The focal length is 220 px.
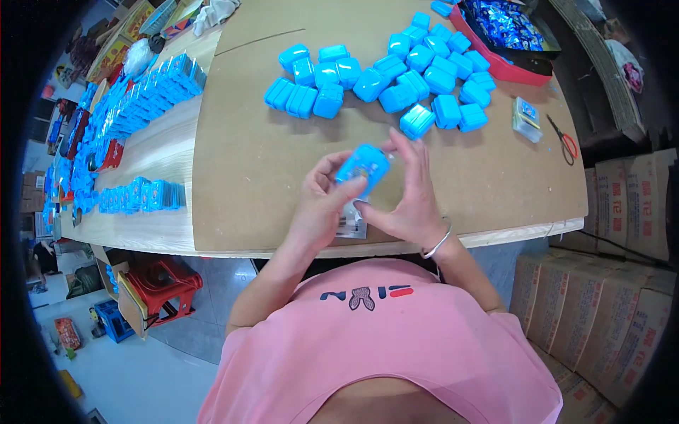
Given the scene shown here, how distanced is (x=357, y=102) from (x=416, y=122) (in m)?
0.127

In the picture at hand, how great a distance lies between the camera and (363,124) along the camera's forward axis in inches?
14.74

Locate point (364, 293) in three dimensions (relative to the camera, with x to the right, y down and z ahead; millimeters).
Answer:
(14, 100, 264)

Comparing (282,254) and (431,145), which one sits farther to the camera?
(431,145)

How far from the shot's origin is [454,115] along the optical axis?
0.328 m

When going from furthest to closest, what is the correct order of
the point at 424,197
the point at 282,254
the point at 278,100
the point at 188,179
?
the point at 188,179, the point at 278,100, the point at 282,254, the point at 424,197

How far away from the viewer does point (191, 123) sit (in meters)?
0.382

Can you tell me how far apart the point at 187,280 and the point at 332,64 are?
1333mm

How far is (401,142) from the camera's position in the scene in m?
0.208

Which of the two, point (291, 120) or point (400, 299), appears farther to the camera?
point (291, 120)

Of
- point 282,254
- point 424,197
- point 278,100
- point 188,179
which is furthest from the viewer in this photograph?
point 188,179

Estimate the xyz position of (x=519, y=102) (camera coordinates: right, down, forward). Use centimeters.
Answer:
(38.4, -25.9, 34.4)

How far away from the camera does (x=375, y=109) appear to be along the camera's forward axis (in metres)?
0.376

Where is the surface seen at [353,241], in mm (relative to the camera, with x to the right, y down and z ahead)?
(-1, 47, 377)

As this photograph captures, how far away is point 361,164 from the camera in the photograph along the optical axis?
9.48 inches

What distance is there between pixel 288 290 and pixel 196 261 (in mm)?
1339

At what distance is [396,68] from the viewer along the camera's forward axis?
1.095ft

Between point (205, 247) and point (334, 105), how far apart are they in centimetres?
38.3

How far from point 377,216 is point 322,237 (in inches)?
2.76

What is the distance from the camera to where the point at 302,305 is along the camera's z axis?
25.0cm

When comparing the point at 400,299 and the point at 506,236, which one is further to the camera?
the point at 506,236

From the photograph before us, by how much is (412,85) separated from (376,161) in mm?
214

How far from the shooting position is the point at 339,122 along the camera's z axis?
1.226 ft
